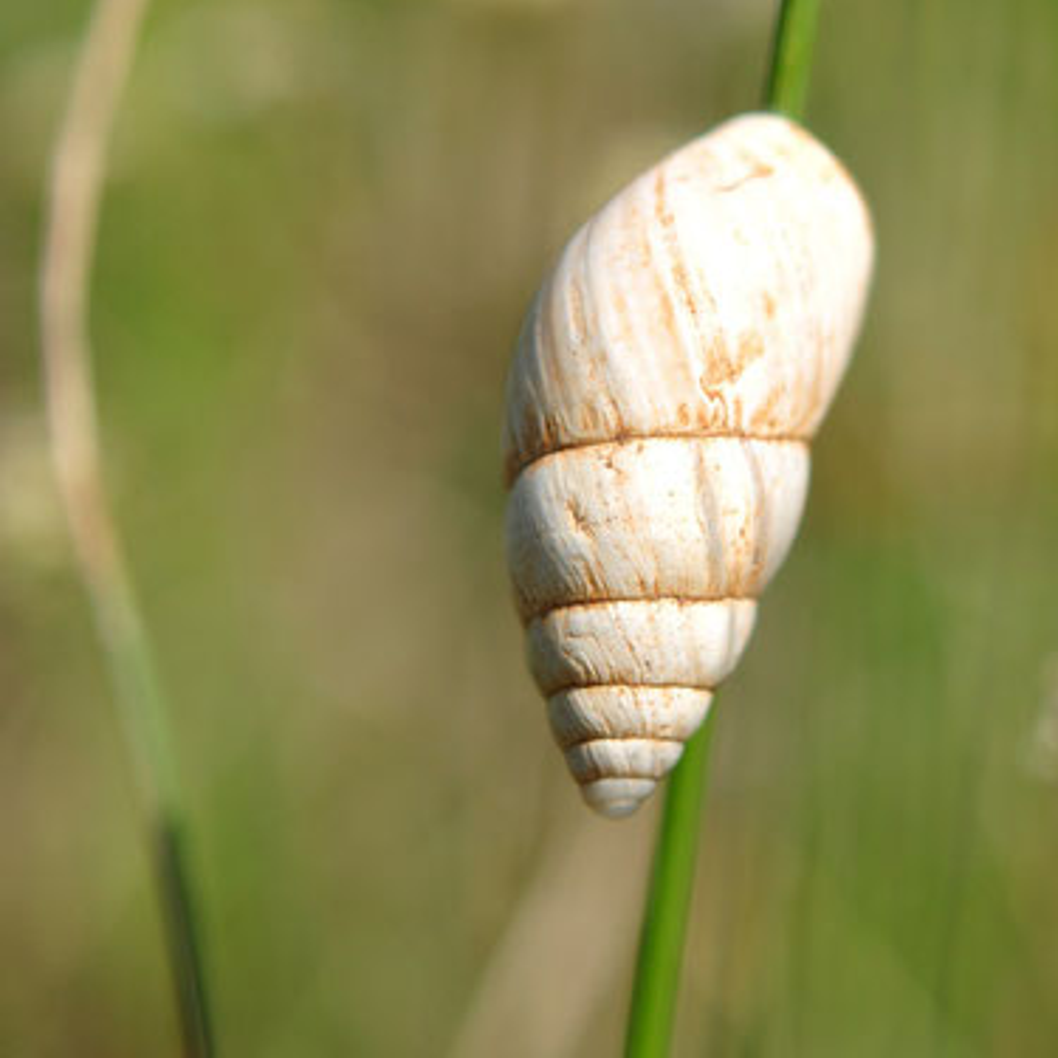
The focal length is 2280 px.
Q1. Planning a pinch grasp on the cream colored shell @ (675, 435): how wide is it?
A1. 0.9 cm.

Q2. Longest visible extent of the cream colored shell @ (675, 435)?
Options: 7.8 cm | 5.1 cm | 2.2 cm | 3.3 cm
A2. 2.2 cm

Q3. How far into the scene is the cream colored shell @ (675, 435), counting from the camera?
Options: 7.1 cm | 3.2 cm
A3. 7.1 cm

